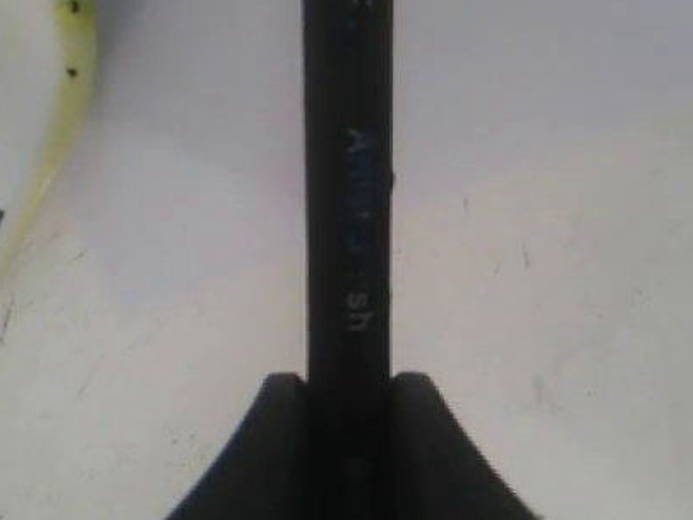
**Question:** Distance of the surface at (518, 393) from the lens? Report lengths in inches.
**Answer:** Its depth is about 8 in.

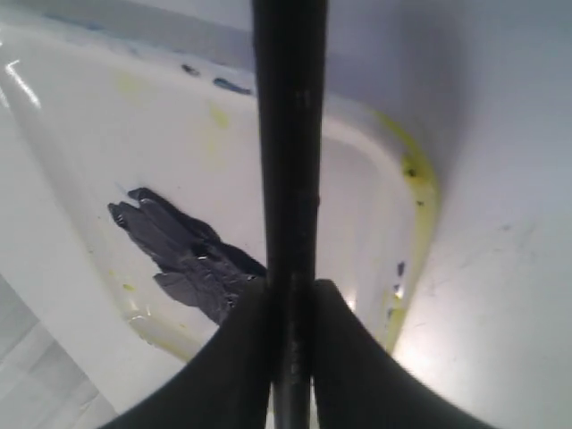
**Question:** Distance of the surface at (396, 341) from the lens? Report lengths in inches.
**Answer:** Its depth is about 7 in.

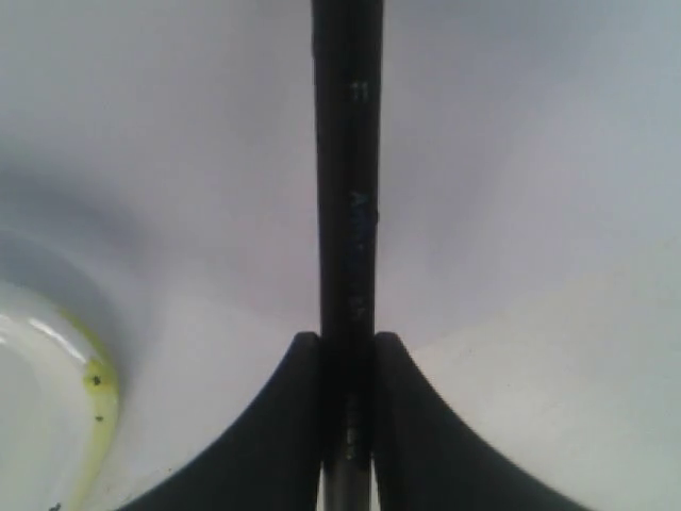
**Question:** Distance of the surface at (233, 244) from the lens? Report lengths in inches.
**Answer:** Its depth is about 5 in.

